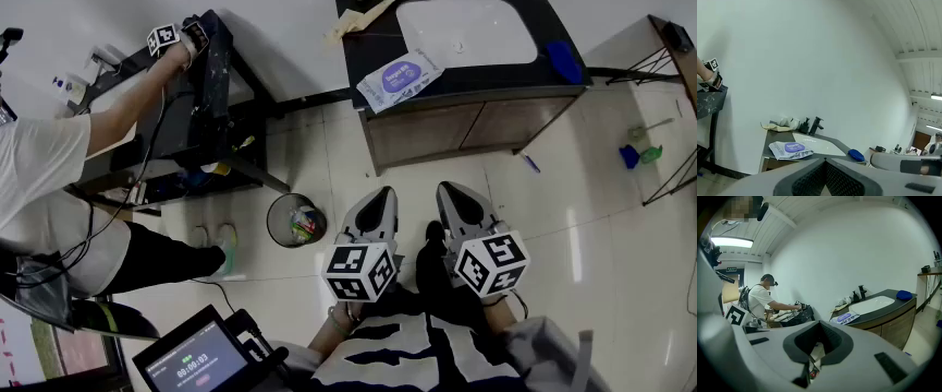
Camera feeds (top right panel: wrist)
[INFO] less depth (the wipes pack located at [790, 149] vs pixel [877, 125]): the wipes pack located at [790, 149]
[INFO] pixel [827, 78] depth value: 91.2 centimeters
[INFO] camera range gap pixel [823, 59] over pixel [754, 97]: 24.8 centimeters
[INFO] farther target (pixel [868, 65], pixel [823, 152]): pixel [868, 65]
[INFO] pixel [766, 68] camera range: 67.1 centimeters
